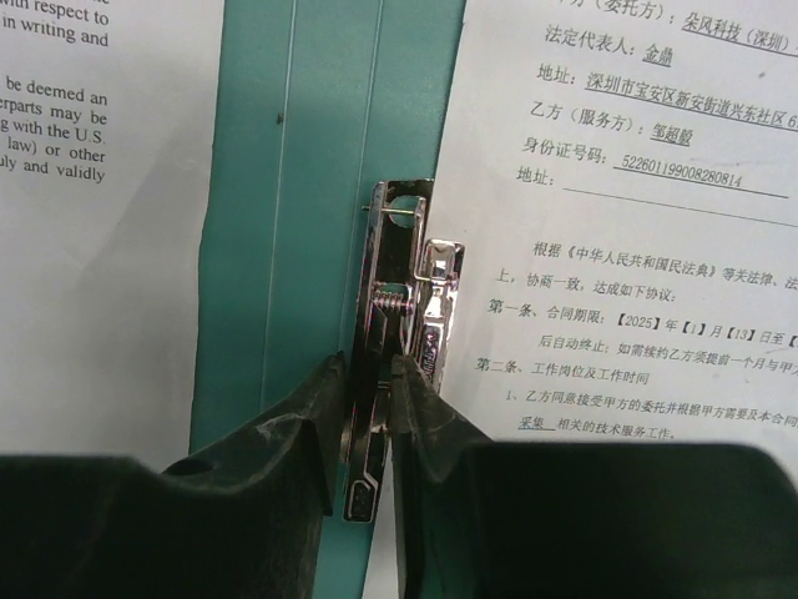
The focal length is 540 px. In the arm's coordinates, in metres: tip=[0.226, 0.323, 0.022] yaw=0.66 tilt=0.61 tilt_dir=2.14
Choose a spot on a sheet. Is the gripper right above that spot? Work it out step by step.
Sheet: pixel (40, 100)
Where the gripper would land: (364, 369)
Gap right in the picture ≈ -0.075 m
Gap up in the picture ≈ 0.070 m
Picture right, in the arm's axes = (cos(yaw), sin(yaw)) = (cos(0.66), sin(0.66)) = (0.790, 0.613)
Picture up, in the arm's axes = (-sin(yaw), cos(yaw)) = (-0.613, 0.790)
Move = gap right * picture right + gap up * picture up = -0.075 * (0.790, 0.613) + 0.070 * (-0.613, 0.790) = (-0.102, 0.009) m
Goal = tip + move = (0.226, 0.323) + (-0.102, 0.009) = (0.124, 0.332) m
Distance to move = sqrt((-0.102)^2 + 0.009^2) = 0.102 m
Lined up (within 0.02 m)? 0.102 >= 0.02, so no
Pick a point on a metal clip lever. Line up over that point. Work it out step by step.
Metal clip lever: pixel (412, 267)
Where the gripper would land: (364, 369)
Gap right in the picture ≈ 0.013 m
Gap up in the picture ≈ 0.028 m
Picture right, in the arm's axes = (cos(yaw), sin(yaw)) = (cos(0.66), sin(0.66)) = (0.790, 0.613)
Picture up, in the arm's axes = (-sin(yaw), cos(yaw)) = (-0.613, 0.790)
Move = gap right * picture right + gap up * picture up = 0.013 * (0.790, 0.613) + 0.028 * (-0.613, 0.790) = (-0.007, 0.030) m
Goal = tip + move = (0.226, 0.323) + (-0.007, 0.030) = (0.219, 0.353) m
Distance to move = sqrt((-0.007)^2 + 0.030^2) = 0.031 m
Lined up to begin with (within 0.02 m)? 0.031 >= 0.02, so no
